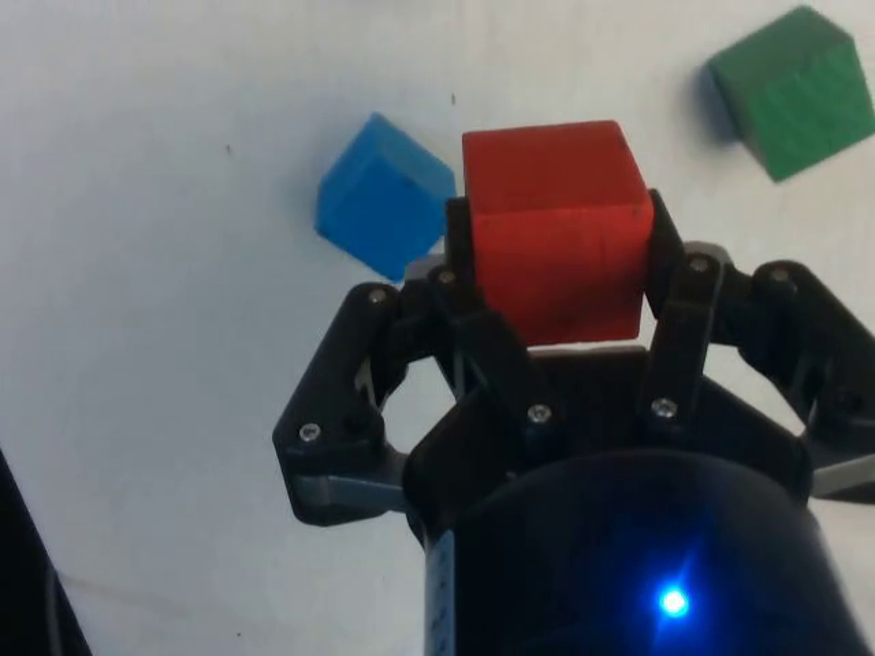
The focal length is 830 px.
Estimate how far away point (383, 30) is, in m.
0.382
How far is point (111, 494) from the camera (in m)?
0.558
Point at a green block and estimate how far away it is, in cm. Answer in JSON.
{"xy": [797, 92], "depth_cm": 35.8}
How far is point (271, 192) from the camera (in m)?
0.429
